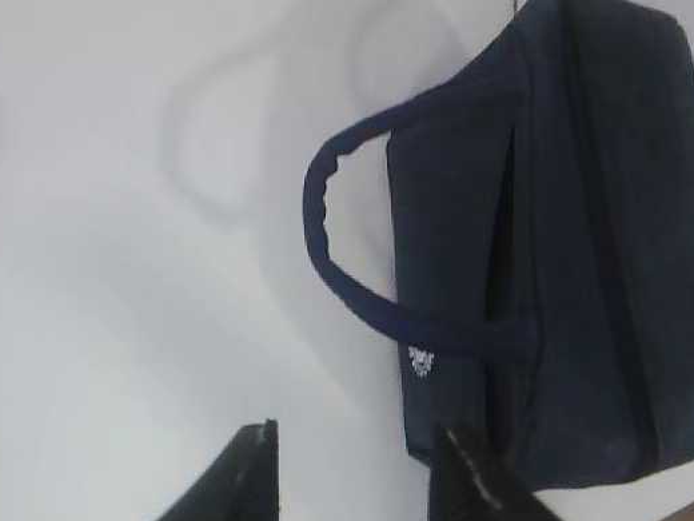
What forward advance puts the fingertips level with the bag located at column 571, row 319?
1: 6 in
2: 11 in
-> 1
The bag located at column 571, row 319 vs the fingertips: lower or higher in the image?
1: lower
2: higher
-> 2
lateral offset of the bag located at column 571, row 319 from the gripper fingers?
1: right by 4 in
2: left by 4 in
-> 1
